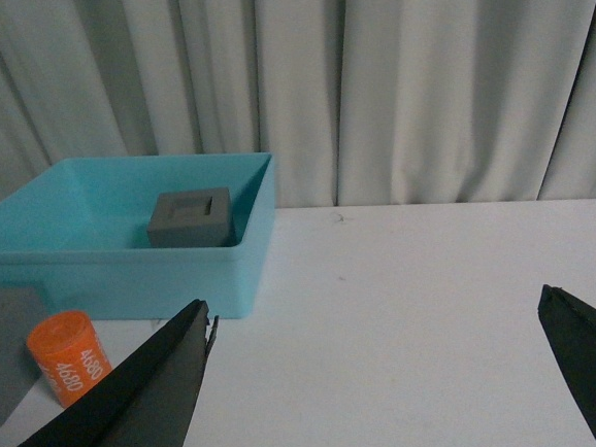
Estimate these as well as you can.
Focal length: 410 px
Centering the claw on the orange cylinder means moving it 22.4 centimetres left and 19.4 centimetres down.
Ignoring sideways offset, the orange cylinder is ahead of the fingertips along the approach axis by 15.9 centimetres.
